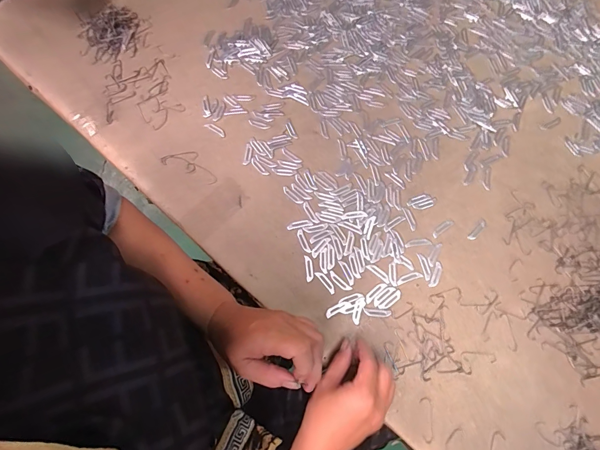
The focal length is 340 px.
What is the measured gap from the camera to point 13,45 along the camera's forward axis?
56.6cm

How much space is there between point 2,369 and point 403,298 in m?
0.39

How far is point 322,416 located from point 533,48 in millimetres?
639

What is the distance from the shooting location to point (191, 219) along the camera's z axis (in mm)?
471

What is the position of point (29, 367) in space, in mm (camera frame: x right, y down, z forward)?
(-158, 83, 200)

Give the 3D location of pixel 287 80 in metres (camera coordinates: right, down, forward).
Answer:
(-0.020, -0.227, 0.538)

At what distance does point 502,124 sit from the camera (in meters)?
0.51

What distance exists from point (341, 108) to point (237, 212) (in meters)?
0.23

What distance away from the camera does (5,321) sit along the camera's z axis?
0.20 m

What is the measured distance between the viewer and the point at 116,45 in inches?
22.23

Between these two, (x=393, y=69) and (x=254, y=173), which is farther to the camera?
(x=393, y=69)

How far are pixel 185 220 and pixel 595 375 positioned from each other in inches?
21.85

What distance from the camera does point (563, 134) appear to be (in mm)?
510

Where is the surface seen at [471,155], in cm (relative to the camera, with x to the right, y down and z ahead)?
(25.3, -10.3, 50.2)

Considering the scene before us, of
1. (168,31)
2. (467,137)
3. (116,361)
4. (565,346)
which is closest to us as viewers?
(116,361)

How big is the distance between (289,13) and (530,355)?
2.051 ft

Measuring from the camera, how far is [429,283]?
44.8 centimetres

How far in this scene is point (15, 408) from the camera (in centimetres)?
18.5

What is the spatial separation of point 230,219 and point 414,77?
1.203 ft

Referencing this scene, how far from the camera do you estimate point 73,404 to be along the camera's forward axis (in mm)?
212

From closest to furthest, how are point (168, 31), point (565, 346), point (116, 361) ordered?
1. point (116, 361)
2. point (565, 346)
3. point (168, 31)

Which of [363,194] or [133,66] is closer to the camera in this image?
[363,194]

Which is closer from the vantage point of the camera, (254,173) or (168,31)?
(254,173)
